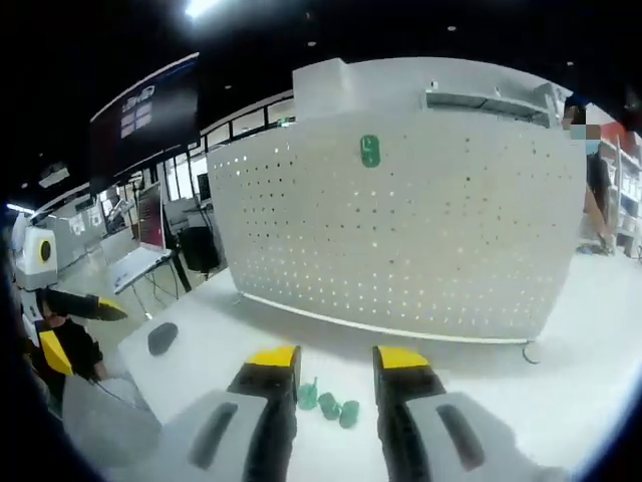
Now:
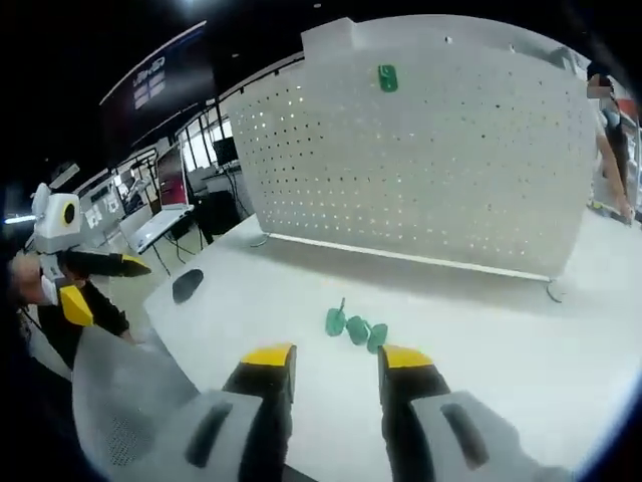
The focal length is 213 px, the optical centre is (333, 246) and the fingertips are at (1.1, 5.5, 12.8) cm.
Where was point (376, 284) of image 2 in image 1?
[349, 359]
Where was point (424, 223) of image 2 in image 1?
[400, 296]
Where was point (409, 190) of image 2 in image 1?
[386, 264]
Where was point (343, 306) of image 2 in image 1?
[315, 383]
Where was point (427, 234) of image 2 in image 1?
[402, 307]
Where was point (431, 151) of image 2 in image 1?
[411, 227]
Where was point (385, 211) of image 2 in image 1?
[359, 286]
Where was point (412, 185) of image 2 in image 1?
[389, 258]
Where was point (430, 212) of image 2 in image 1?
[406, 285]
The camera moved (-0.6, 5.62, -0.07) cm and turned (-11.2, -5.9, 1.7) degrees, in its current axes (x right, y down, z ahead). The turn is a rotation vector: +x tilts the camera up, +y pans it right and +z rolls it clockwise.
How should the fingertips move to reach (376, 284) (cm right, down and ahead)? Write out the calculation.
In image 1: (349, 359)
Lens distortion: too large to triangulate
Depth: about 34.3 cm
Right of the camera: about 7.1 cm
Down from the camera: about 6.4 cm
Offset = (right, down, depth) - fingertips = (7.1, 6.4, 34.3) - (1.1, 5.5, 12.8) = (6.0, 0.9, 21.5) cm
Would closing now pinch that exact spot? no
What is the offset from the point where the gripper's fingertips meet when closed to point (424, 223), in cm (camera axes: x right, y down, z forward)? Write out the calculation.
In image 1: (400, 296)
Lens distortion: too large to triangulate
Depth: about 32.7 cm
Right of the camera: about 15.0 cm
Down from the camera: about -3.8 cm
Offset = (right, down, depth) - fingertips = (15.0, -3.8, 32.7) - (1.1, 5.5, 12.8) = (13.9, -9.3, 19.9) cm
Would closing now pinch that exact spot? no
